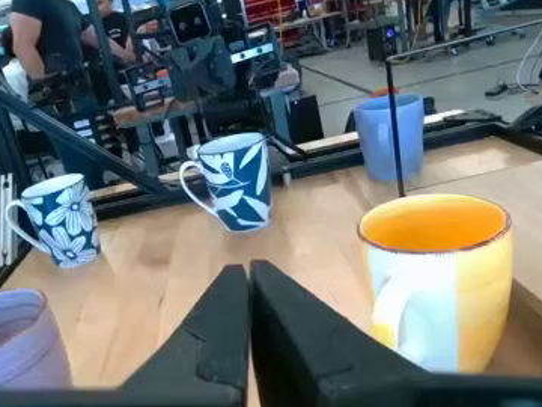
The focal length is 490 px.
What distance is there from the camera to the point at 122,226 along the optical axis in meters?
0.722

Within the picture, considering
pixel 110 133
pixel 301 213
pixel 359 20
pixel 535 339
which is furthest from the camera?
pixel 359 20

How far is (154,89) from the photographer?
598mm

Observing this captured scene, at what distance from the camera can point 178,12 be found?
1.849 ft

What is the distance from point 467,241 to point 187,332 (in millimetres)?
292

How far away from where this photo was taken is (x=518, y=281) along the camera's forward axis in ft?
1.171

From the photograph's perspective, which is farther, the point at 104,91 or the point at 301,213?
the point at 104,91

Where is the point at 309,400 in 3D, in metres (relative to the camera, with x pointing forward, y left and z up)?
(0.065, -0.005, -0.026)

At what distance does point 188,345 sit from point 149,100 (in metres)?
0.567

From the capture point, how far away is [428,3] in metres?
5.089

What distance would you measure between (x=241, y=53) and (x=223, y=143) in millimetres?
122

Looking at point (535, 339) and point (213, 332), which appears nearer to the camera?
point (213, 332)

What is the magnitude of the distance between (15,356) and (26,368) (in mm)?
12

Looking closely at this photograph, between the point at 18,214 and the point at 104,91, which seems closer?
the point at 18,214

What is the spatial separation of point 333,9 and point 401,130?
4.758 meters

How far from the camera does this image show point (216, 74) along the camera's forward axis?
0.538 m

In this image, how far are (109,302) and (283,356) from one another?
1.545 ft

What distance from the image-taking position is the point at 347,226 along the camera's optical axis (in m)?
0.585

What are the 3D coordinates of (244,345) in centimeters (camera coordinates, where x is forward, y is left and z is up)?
(6.9, 0.4, -2.0)

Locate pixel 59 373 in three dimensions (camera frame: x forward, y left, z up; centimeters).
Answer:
(30.9, 14.1, -11.4)

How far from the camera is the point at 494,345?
0.329 metres

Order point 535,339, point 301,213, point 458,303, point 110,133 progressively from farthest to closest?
point 110,133 > point 301,213 > point 535,339 > point 458,303

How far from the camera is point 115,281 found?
55.4cm
